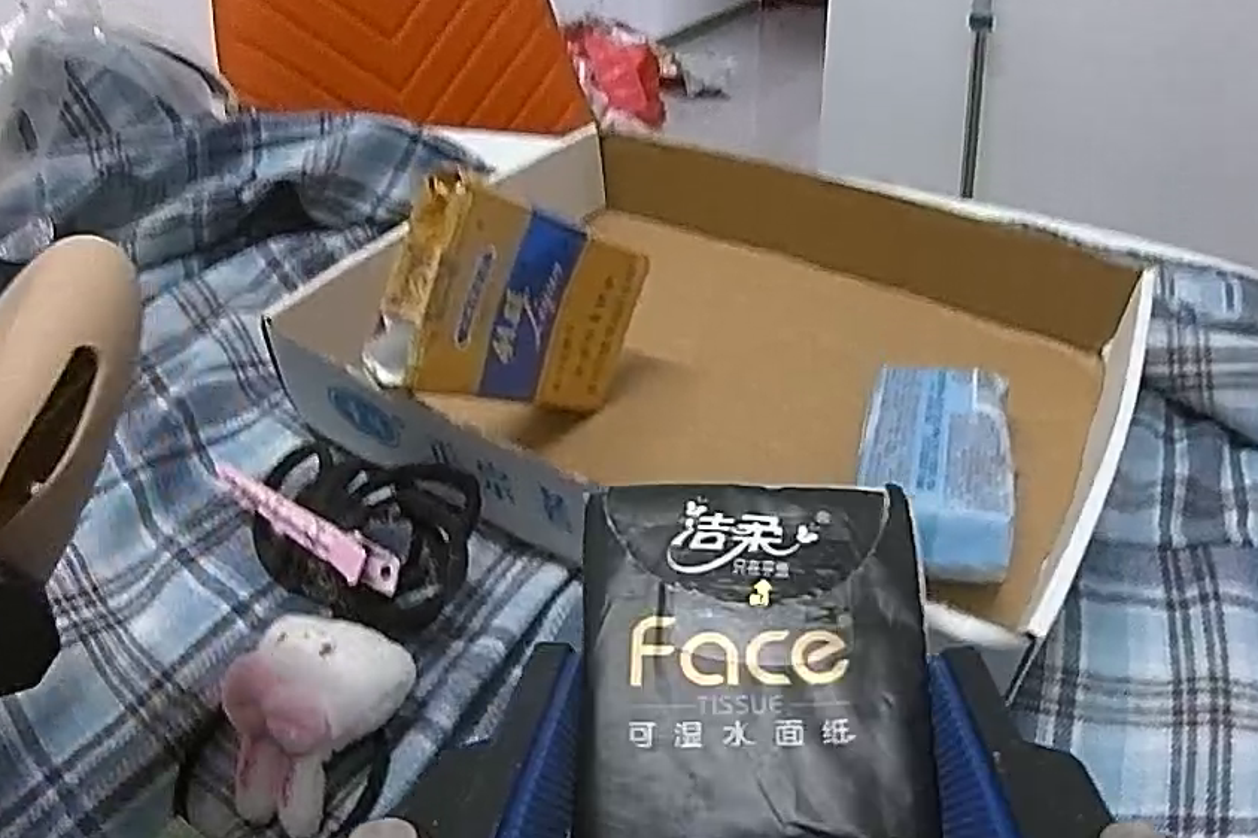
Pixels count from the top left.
If this photo were placed immediately to the right of another photo, would the blue tissue pack be closer to the join than to this photo's outer edge?
no
Viewed in portrait after a clockwise quarter-turn, does the blue tissue pack lie toward the bottom or top?
bottom
